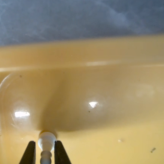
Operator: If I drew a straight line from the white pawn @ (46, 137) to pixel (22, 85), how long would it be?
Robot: 1.8 in.
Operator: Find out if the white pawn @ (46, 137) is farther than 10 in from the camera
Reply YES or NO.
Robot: NO.
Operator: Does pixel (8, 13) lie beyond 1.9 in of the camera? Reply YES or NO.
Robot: YES.
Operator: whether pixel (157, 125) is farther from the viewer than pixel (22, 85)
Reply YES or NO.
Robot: YES.
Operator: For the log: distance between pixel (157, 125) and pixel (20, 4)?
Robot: 5.3 in.
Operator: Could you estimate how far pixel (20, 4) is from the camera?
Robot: 3.0 in.
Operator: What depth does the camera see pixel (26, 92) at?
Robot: 3.6 in.
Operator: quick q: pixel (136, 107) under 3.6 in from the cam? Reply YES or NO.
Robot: NO.
